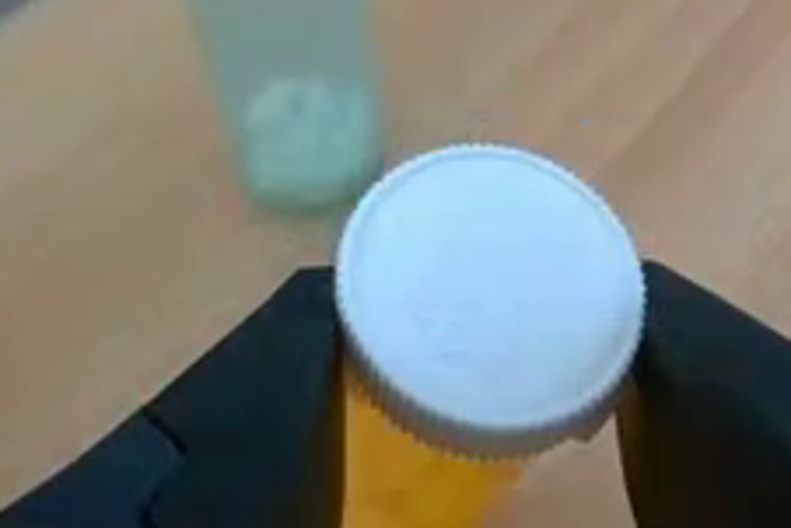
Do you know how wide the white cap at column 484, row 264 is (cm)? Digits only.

2.5

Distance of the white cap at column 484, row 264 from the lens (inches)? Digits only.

3.7

